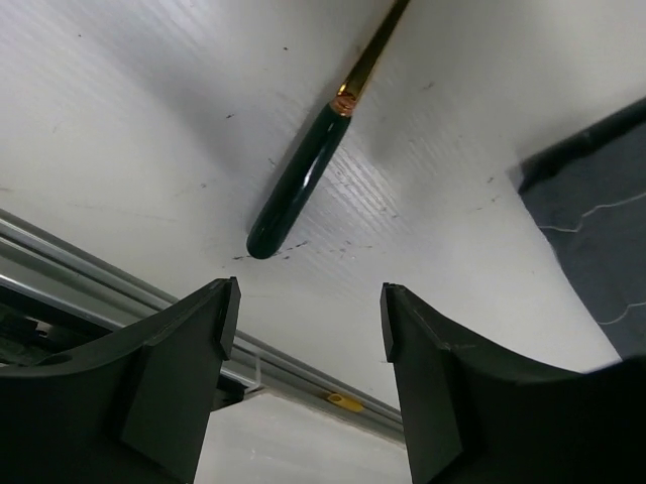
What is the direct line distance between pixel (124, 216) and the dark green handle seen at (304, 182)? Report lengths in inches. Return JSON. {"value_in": 3.4}
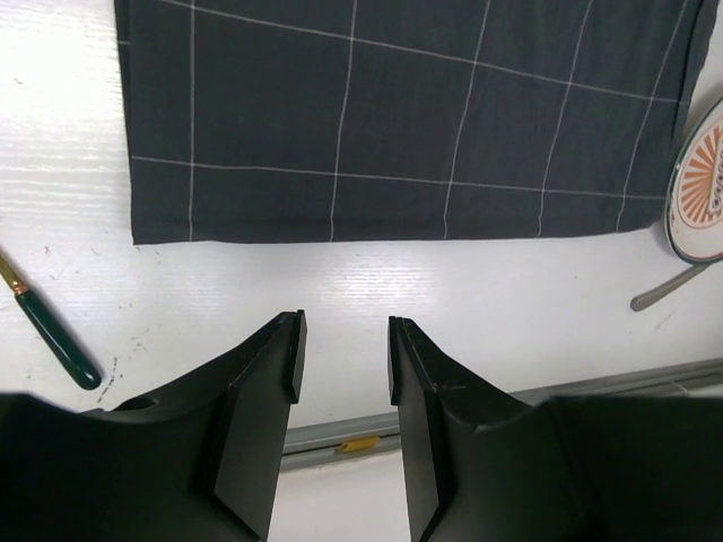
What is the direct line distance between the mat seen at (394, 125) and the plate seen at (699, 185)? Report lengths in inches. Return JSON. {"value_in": 14.5}
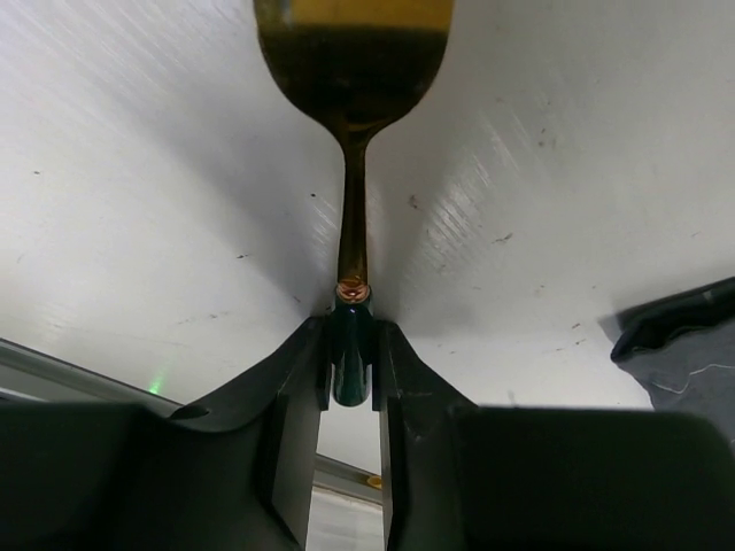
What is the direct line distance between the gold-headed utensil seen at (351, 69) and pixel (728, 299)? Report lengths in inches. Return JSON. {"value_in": 4.6}
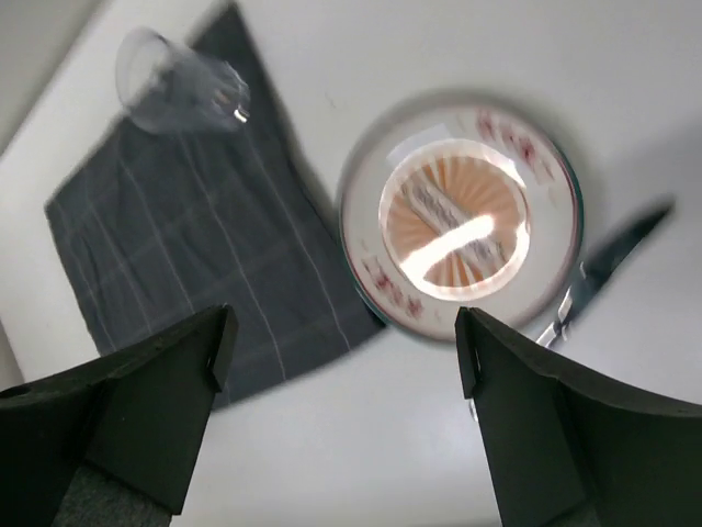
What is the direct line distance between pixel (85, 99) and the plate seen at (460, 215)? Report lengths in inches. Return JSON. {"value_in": 20.9}
